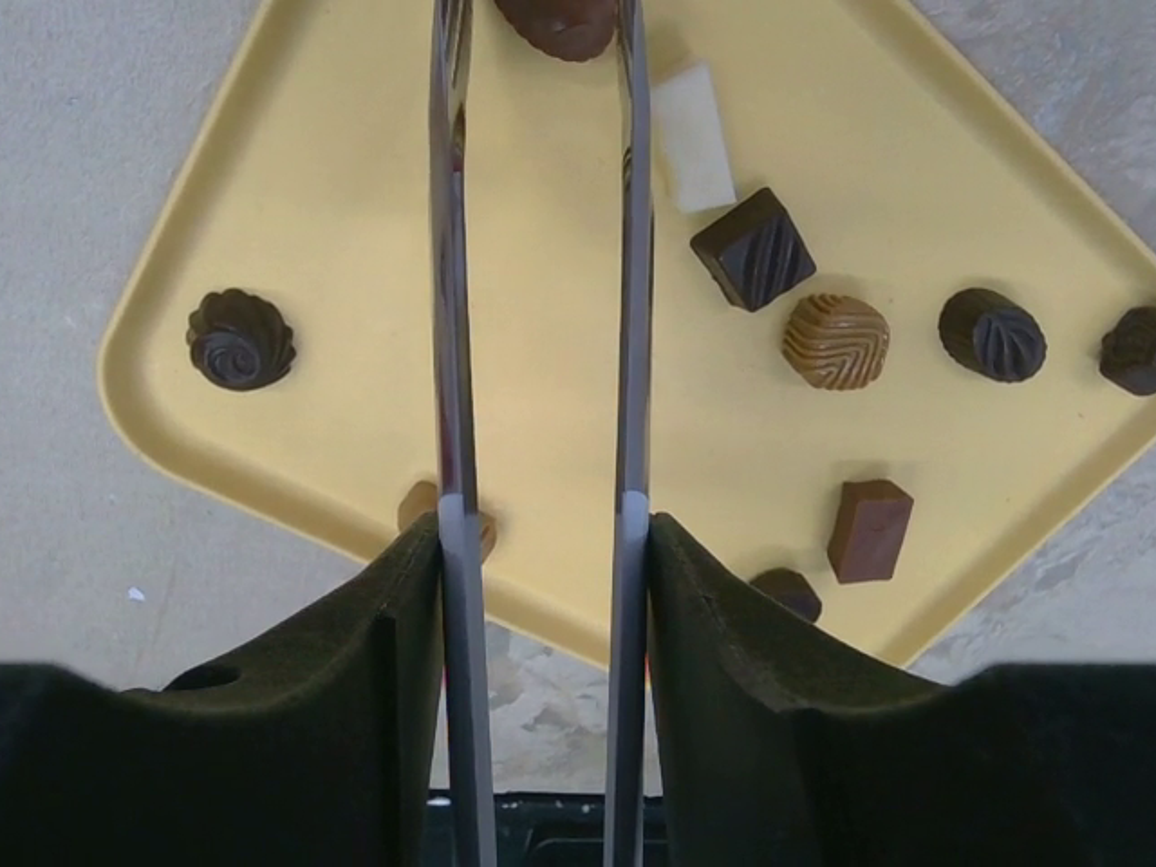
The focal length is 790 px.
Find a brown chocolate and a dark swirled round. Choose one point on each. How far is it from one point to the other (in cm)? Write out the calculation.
Brown chocolate: pixel (876, 504), depth ≈ 26.7 cm
Dark swirled round: pixel (988, 329), depth ≈ 24.0 cm
Offset in the image plane ≈ 6.1 cm
Depth offset = 26.7 - 24.0 = 2.7 cm
Straight-line distance = √(offset in the image plane² + depth offset²) = √(6.1² + 2.7²) = 6.7 cm
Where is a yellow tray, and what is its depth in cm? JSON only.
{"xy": [931, 194], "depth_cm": 23.1}
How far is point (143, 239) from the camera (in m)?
0.213
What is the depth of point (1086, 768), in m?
0.032
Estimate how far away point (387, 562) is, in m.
0.114
